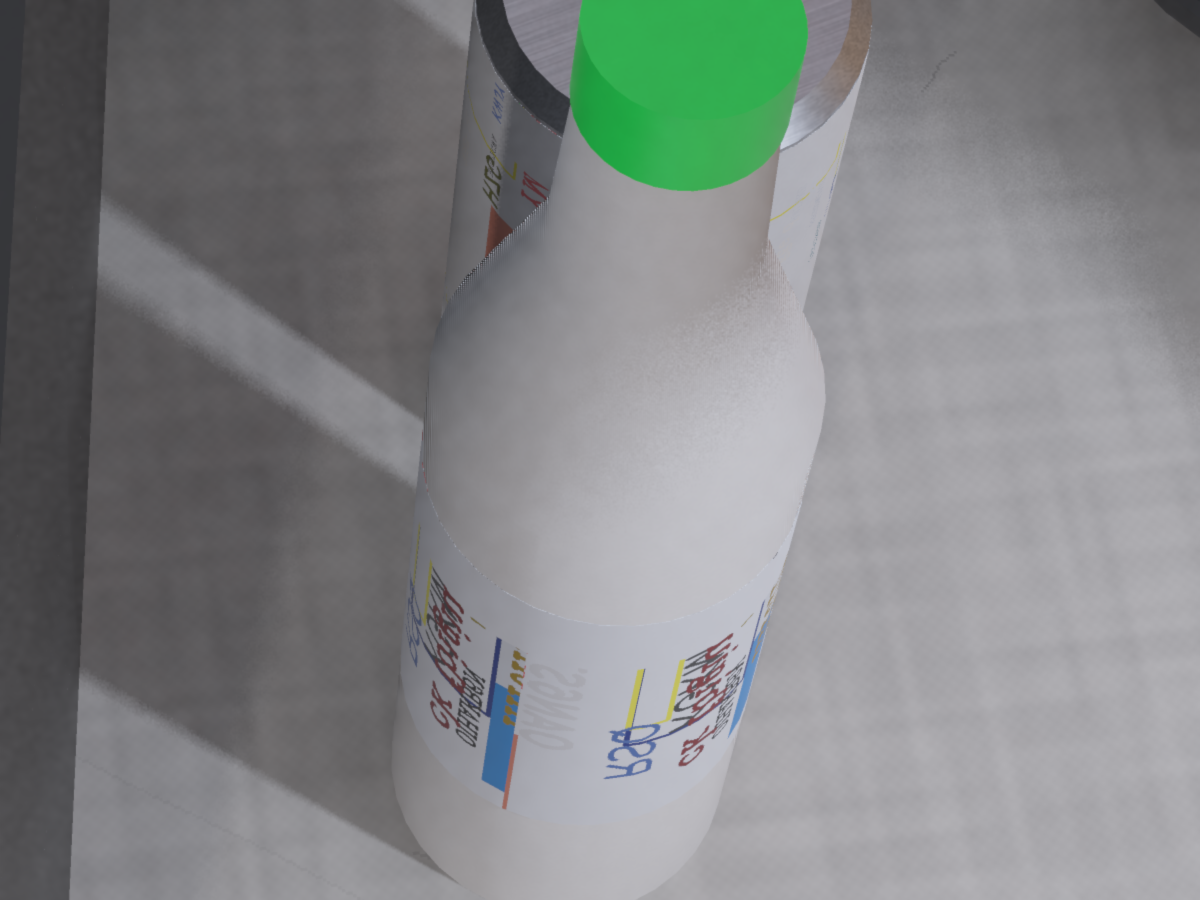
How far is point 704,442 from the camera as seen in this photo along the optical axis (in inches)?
22.82

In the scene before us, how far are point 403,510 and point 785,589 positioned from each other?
0.073 m

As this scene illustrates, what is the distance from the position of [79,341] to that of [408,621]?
79 mm

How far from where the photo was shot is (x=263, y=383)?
0.759 metres

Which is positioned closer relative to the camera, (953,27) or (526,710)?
(526,710)

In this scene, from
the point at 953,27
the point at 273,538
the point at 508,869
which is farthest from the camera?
the point at 953,27

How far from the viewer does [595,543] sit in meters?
0.590

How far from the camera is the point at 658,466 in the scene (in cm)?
58.0

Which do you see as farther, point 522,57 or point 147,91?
point 147,91

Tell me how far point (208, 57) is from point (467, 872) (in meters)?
0.183

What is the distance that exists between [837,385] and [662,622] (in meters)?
0.166

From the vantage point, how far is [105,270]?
76.8 centimetres

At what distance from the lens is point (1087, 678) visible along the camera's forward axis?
29.28 inches

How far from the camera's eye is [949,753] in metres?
0.734

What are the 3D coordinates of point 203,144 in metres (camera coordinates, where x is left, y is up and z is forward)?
(0.077, 0.060, 0.784)

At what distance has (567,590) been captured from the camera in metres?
0.604

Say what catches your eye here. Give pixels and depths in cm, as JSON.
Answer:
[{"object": "bottle", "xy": [611, 471], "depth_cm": 58.1}]

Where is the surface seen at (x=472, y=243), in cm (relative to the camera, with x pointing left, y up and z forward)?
(2.2, 3.6, 70.5)
